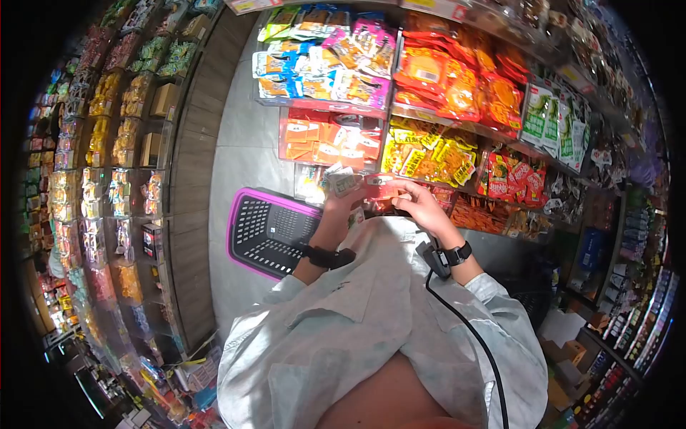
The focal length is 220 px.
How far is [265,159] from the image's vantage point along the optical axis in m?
1.433

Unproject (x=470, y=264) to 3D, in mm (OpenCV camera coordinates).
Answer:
(241, 91, 389)

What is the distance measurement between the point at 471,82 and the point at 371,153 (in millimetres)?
346

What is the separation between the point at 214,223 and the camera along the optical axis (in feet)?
5.151

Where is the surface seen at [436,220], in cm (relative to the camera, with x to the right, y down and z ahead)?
(16.5, 0.2, 40.1)

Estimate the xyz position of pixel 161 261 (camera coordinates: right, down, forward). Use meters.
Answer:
(-1.175, 0.261, 0.971)

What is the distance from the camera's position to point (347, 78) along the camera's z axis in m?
0.353

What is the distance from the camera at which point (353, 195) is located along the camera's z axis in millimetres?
462

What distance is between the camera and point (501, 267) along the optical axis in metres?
1.342

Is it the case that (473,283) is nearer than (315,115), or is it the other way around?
(473,283)

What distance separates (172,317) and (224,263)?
2.198ft

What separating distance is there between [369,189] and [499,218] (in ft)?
2.167

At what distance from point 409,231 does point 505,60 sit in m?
0.463

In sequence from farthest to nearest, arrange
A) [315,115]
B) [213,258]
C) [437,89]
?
[213,258] → [315,115] → [437,89]

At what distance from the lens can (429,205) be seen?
1.346 ft

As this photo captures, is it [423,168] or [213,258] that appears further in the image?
[213,258]

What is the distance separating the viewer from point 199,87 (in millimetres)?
1050

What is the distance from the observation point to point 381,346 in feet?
0.651

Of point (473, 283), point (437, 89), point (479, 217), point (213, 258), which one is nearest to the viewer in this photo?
point (437, 89)

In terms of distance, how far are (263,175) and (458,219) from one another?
1290mm

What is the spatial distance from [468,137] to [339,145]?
392 mm

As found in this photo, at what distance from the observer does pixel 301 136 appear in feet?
1.956

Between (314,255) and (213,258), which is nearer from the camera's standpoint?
(314,255)
